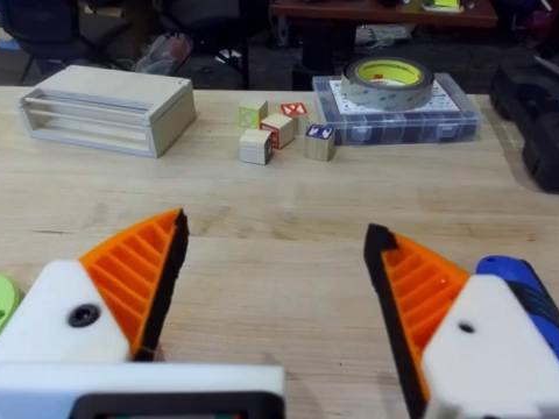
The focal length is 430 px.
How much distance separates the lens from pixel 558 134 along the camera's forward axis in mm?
435

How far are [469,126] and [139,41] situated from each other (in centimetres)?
275.9

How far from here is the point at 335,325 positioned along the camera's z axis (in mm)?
332

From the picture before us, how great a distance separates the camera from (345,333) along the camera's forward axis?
32.7 cm

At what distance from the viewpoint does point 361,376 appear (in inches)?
11.86

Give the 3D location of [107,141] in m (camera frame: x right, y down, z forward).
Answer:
(-0.209, -0.083, 0.512)

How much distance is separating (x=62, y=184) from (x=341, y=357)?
0.349m

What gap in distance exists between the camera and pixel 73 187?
0.460 m

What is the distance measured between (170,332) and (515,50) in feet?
11.158

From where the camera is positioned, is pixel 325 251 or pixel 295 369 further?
pixel 325 251

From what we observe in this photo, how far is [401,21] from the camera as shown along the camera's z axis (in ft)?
4.164

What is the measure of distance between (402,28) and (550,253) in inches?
122.76

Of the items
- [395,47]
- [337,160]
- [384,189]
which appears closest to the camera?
[384,189]

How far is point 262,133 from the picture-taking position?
487 mm

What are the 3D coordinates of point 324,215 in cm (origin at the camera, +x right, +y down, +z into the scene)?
(4.5, 0.6, 42.7)

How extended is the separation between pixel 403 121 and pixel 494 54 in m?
2.939

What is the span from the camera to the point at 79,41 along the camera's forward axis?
77.19 inches

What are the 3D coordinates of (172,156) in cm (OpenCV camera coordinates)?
(-12.7, -6.3, 50.6)

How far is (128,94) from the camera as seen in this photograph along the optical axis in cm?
51.2

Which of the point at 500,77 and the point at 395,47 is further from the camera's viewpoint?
the point at 395,47

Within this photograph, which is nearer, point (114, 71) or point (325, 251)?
point (325, 251)

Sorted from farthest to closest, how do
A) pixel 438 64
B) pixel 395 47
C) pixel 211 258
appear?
pixel 395 47, pixel 438 64, pixel 211 258

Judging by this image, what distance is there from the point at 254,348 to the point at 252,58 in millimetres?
2933
